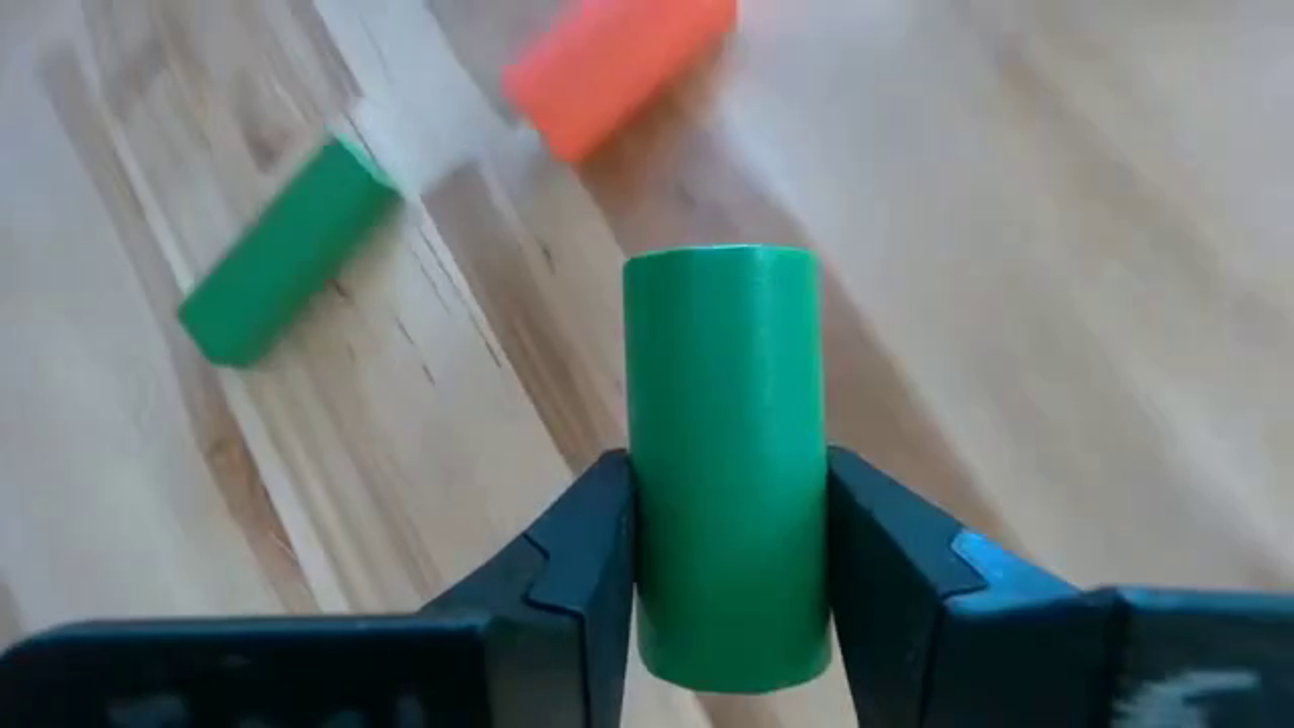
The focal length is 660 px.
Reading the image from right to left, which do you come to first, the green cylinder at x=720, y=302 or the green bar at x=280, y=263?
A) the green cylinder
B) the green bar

A

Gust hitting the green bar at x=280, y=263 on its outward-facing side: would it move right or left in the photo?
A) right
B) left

A

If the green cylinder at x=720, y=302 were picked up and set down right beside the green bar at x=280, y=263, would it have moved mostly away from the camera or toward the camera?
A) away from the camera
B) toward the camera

A

